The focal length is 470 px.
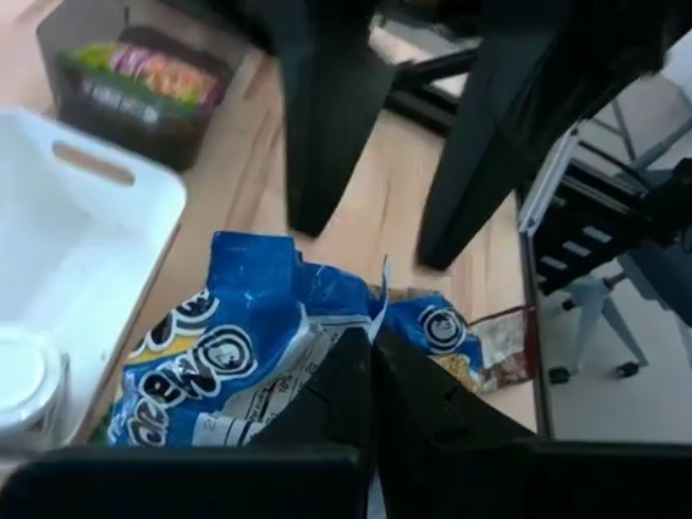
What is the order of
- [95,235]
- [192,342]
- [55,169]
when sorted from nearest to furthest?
[192,342], [55,169], [95,235]

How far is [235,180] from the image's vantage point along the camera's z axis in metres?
0.436

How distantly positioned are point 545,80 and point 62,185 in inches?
13.34

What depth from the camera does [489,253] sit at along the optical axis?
541mm

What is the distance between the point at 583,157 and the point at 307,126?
27.38 inches

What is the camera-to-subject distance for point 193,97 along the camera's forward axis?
35.6 cm

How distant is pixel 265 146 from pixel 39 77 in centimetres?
21.1

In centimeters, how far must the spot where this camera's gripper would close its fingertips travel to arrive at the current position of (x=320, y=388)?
3.7

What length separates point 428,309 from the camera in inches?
5.11

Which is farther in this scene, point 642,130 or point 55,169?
point 642,130

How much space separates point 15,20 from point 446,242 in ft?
1.661

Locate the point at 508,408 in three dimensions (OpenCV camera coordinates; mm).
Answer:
(149, 137, 435)

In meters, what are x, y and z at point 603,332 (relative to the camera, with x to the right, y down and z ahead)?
(1.017, 0.289, 1.892)

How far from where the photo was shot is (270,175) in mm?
458

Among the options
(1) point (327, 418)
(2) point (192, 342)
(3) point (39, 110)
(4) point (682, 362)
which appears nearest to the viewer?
(1) point (327, 418)

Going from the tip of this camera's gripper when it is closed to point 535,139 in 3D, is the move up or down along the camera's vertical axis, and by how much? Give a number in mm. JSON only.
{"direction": "up", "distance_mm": 49}

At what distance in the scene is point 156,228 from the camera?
0.352 meters

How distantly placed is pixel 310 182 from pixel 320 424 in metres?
0.088

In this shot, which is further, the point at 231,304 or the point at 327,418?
the point at 231,304

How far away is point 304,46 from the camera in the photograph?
5.28 inches

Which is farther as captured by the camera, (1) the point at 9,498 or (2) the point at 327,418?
(2) the point at 327,418

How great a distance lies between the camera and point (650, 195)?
71.0 cm

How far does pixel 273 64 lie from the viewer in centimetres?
54.9

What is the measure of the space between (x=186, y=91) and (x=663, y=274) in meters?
1.497

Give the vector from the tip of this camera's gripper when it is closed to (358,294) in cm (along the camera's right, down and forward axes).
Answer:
(-0.1, -1.1, 0.9)

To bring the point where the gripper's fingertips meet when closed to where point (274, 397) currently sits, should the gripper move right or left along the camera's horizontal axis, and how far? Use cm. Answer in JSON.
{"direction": "left", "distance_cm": 2.0}

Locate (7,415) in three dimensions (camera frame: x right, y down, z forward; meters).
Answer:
(-0.137, 0.063, 0.180)
